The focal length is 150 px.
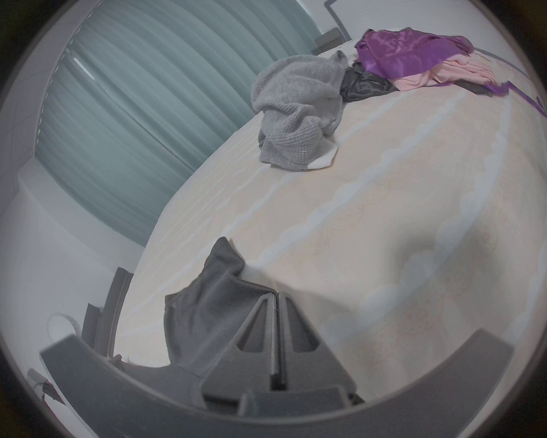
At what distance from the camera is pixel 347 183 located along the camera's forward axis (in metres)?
0.121

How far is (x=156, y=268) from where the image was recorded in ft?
1.132

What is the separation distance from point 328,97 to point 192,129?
134.9 centimetres

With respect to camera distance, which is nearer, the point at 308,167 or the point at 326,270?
the point at 326,270

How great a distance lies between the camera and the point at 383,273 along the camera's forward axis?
0.070 m

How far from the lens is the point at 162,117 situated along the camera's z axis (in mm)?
937

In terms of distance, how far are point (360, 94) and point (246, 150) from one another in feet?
0.973

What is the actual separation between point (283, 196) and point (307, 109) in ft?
0.335

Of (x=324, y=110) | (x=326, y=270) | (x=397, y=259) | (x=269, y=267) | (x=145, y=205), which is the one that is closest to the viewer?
(x=397, y=259)

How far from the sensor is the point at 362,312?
0.218 ft

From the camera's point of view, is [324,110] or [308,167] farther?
[324,110]

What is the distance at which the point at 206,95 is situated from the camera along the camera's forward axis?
3.046 ft

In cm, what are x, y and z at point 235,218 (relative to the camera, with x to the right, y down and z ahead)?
(-5.2, -0.2, 20.4)

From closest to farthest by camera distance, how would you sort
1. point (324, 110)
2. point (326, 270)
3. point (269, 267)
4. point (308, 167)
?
point (326, 270) → point (269, 267) → point (308, 167) → point (324, 110)

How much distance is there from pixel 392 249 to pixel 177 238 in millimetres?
408

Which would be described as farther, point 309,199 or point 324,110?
point 324,110

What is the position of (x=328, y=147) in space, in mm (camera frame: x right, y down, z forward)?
(65, -84, 156)

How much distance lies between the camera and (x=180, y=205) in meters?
0.560

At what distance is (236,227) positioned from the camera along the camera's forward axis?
0.619 feet

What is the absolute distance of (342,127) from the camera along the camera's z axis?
0.576 feet

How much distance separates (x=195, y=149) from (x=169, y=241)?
1.181 metres

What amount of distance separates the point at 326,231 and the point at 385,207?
0.047 m

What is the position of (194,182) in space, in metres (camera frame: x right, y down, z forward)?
(-0.377, -0.175, 0.646)
